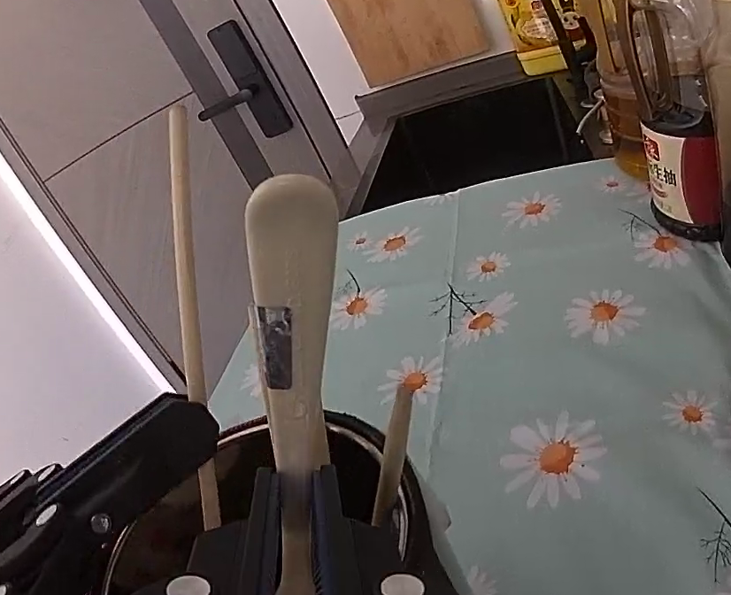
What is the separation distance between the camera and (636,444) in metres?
0.279

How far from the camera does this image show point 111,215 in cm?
137.4

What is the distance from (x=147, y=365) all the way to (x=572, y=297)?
5.275 ft

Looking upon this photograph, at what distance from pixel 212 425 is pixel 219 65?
1.114 metres

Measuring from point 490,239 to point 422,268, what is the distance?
72 millimetres

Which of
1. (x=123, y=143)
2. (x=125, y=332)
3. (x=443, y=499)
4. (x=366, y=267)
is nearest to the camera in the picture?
(x=443, y=499)

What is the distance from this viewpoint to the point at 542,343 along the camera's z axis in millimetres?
377

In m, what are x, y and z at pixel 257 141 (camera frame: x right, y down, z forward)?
(-0.236, -0.357, 1.180)

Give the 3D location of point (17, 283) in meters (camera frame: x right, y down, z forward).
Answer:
(-0.983, -0.060, 1.322)

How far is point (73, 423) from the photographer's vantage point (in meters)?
1.419

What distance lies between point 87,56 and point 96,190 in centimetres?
38.8

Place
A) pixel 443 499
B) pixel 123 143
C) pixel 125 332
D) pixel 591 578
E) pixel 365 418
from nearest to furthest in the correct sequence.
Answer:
pixel 591 578, pixel 443 499, pixel 365 418, pixel 123 143, pixel 125 332

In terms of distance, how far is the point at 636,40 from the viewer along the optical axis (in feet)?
1.130

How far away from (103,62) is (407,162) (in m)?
0.784

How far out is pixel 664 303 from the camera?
1.170 ft

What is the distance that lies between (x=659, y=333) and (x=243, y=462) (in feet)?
0.974

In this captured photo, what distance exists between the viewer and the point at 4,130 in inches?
48.55

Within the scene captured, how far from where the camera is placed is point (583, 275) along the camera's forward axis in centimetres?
41.7

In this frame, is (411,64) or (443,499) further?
(411,64)

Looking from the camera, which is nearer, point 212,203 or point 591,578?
point 591,578

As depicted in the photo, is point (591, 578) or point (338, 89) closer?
point (591, 578)

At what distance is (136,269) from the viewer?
1482 millimetres

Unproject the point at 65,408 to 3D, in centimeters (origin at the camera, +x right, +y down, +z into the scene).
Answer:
(-88.0, 31.7, 140.2)
